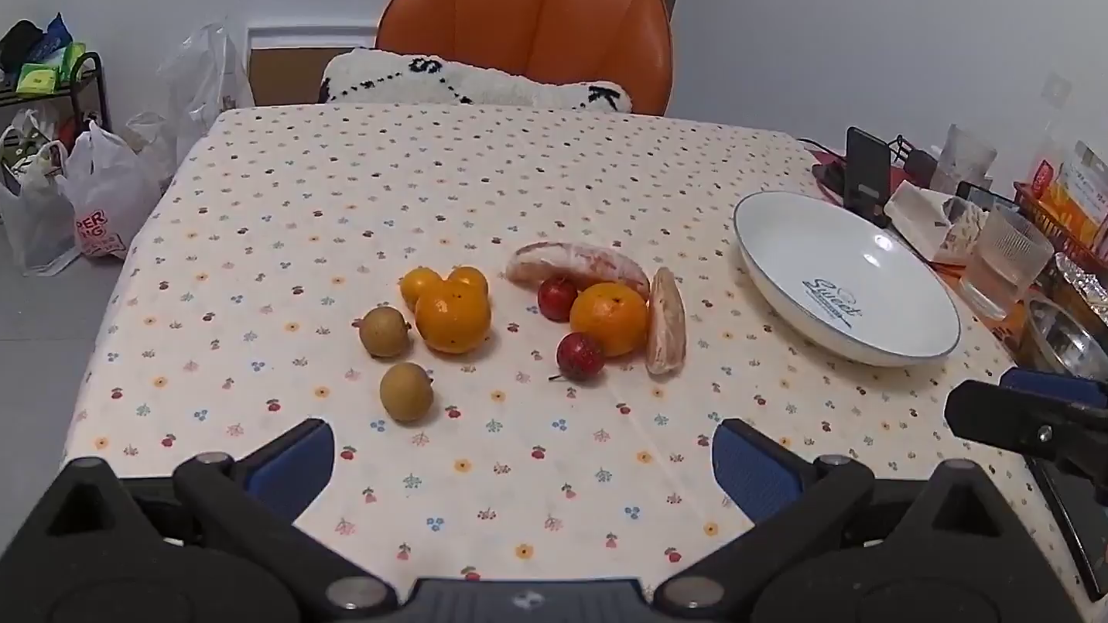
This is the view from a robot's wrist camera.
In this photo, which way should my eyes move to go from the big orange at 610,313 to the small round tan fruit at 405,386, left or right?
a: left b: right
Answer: a: left
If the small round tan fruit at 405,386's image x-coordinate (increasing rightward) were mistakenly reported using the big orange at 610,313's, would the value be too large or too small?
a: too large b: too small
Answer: a: too large
